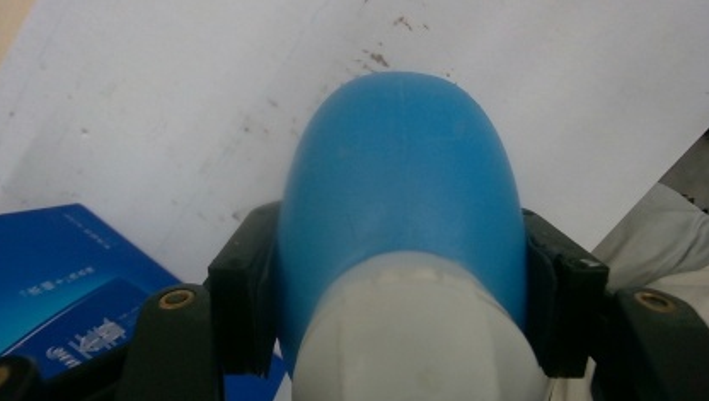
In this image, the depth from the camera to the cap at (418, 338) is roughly 0.054 meters.
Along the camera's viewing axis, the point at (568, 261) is 0.075 meters out.
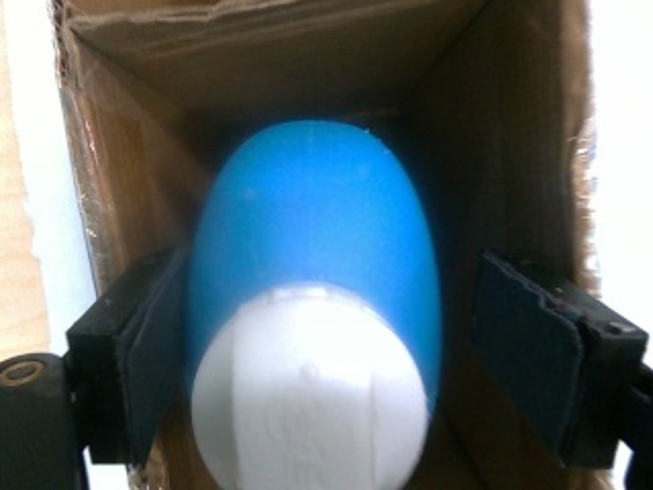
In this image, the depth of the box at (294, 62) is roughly 0.121 meters.
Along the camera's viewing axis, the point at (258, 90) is 0.140 meters out.
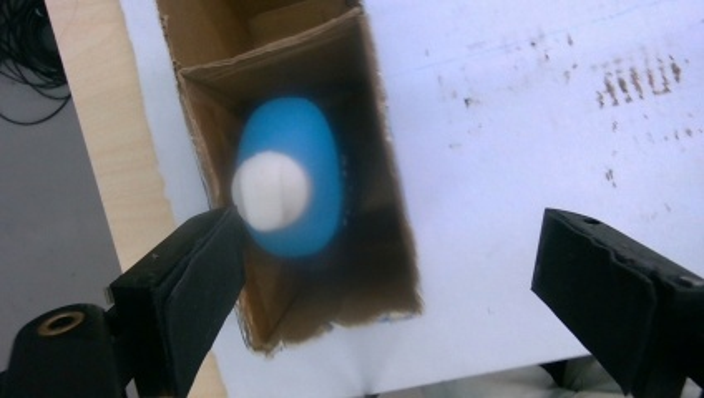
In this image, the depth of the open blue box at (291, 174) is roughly 0.146 meters.
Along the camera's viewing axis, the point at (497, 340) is 0.343 meters out.
